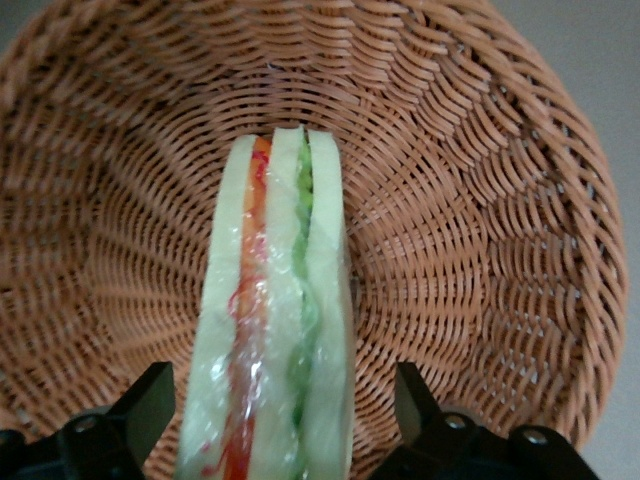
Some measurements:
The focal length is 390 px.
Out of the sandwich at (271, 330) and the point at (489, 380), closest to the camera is the sandwich at (271, 330).
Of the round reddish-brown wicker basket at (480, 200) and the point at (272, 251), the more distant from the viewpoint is the round reddish-brown wicker basket at (480, 200).
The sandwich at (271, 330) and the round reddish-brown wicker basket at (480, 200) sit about 4.7 inches from each other.
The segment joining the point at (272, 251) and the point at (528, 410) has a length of 5.4 inches.
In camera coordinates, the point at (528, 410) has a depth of 6.8 inches.
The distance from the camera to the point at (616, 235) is 5.7 inches.
